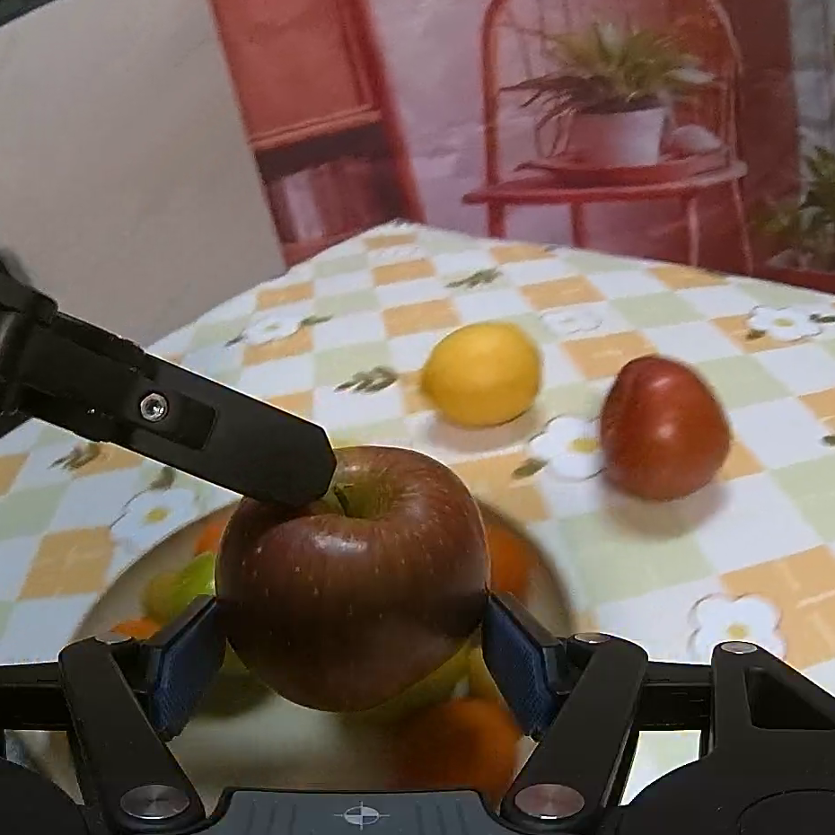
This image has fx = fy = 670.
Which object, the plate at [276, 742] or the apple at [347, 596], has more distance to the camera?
Looks like the plate.
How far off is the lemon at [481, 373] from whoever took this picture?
Estimated at 13.1 in.
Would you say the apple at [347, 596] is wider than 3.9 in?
Nope
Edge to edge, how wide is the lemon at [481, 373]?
It's about 2.5 in across.
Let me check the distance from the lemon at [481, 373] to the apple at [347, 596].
Roughly 9.2 in in a straight line.
